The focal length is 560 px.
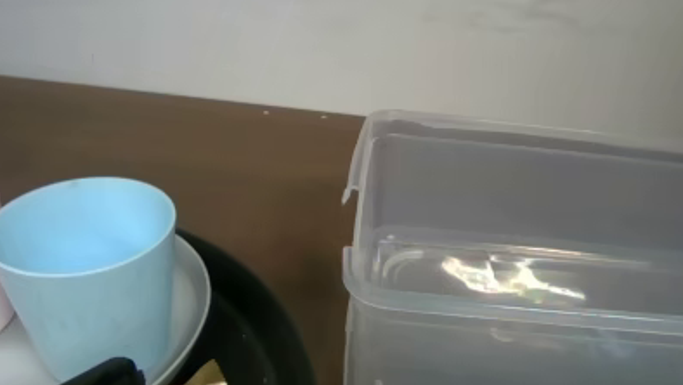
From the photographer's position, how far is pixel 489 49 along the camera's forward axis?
0.57 m

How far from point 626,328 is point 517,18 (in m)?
0.42

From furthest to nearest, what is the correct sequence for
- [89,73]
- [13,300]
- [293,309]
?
[89,73] > [293,309] > [13,300]

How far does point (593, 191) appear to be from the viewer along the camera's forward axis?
38.1cm

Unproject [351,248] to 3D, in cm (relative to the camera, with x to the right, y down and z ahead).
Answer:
(0.5, 2.4, 24.6)

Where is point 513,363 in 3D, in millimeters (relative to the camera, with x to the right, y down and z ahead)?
(76, 75, 239)

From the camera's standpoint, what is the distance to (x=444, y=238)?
41.4 centimetres

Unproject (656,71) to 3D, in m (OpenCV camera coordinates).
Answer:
(0.335, -0.128, 0.559)

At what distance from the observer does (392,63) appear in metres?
0.59

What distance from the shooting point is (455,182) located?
0.39m

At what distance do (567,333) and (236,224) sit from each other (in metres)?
0.28

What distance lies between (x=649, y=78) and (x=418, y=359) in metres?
0.48

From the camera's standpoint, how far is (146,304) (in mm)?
264

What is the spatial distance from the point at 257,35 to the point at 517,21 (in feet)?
0.89

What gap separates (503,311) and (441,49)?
41.3 cm

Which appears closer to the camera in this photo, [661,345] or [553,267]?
[661,345]

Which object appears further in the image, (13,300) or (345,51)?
(345,51)

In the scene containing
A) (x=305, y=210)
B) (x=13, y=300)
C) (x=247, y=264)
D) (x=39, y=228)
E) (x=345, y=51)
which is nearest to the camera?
(x=13, y=300)

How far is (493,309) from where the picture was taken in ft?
0.72

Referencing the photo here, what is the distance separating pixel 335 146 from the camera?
0.56m

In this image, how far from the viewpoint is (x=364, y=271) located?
9.53 inches

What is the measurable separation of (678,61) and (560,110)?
13.0cm

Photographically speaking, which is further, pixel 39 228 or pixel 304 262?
pixel 304 262
